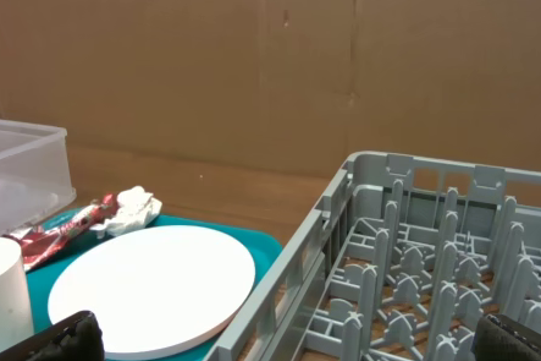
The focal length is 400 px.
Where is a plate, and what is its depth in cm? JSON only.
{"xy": [163, 282], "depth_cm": 40.4}
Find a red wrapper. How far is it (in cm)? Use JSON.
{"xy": [40, 241], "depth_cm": 43.3}
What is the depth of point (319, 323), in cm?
34.0
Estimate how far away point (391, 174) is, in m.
0.466
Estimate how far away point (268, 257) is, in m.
0.442
